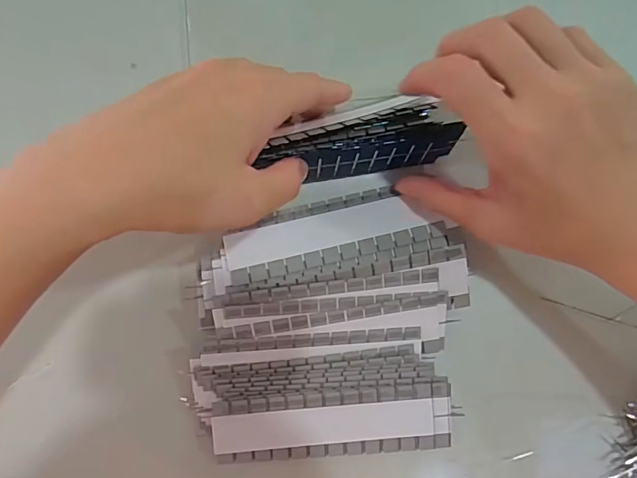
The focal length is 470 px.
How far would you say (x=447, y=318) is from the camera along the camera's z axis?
10.72 inches

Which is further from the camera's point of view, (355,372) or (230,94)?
(355,372)

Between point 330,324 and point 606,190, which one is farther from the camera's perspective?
point 330,324

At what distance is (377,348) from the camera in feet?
0.892

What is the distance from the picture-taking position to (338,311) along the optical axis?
26.5 centimetres

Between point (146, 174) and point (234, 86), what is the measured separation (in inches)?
2.21

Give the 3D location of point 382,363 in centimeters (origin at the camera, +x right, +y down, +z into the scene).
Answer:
(3.7, 7.2, 27.2)

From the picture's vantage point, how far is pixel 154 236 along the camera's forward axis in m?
0.288

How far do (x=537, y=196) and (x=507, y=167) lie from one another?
1.9 cm

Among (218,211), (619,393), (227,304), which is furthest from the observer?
(619,393)

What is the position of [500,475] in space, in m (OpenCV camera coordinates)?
(0.108, 0.140, 0.278)

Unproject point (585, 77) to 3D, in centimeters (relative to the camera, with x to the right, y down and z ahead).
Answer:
(11.3, -6.8, 19.9)

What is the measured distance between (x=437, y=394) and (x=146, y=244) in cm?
19.4

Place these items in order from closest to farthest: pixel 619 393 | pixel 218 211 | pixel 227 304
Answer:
pixel 218 211 → pixel 227 304 → pixel 619 393

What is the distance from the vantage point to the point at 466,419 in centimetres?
27.5

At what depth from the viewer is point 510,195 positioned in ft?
0.716

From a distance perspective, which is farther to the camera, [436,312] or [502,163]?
[436,312]

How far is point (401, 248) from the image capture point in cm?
26.8

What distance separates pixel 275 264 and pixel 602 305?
0.202m

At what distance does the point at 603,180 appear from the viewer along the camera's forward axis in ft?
0.664

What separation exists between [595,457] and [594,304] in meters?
0.091

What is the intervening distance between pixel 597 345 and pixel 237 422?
22.2 cm

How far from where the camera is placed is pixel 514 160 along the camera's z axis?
20.8 cm
